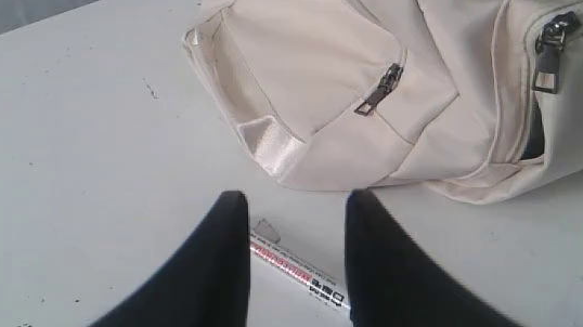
the white marker @ <300, 272> camera distance (cm) = 29.0
the white marker @ <300, 272> L-R distance from jaws (cm) = right 0.5
the white marker @ <300, 272> up/down offset (gripper frame) (cm) = down 12.4
